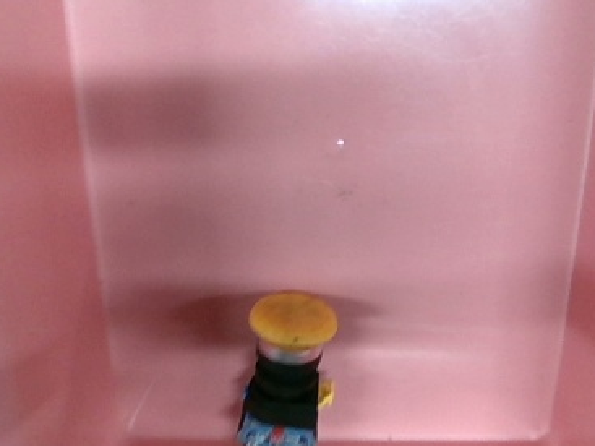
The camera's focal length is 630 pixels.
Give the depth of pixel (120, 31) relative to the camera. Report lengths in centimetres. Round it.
approx. 26 centimetres
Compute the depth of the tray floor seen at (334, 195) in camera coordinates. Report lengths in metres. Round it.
approx. 0.28 metres
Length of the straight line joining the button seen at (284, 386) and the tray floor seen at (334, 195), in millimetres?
approx. 89 millimetres
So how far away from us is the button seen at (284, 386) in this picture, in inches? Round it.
approx. 11 inches
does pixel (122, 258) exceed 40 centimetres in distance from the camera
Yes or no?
no
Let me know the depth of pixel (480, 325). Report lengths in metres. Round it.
approx. 0.30 metres
